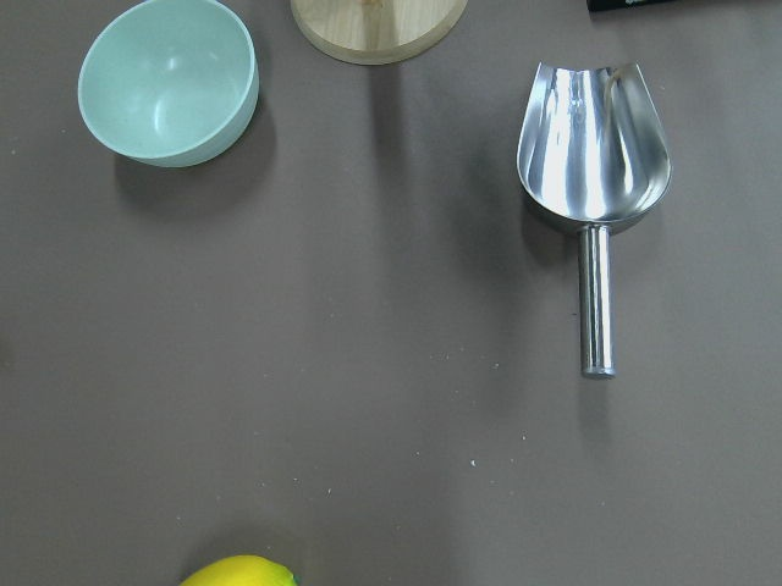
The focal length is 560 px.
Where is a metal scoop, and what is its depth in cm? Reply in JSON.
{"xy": [593, 149], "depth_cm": 38.6}
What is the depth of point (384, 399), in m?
0.39
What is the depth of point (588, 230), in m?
0.35
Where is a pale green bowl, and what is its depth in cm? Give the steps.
Location: (169, 73)
Edge pixels: (78, 83), (258, 83)
Size in the image = 258 − 78 = 180 px
Actual size ≈ 13.4 cm
Depth = focal length × actual size / size in the image = 560 × 13.4 / 180 = 41.7 cm
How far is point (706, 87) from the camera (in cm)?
41.0
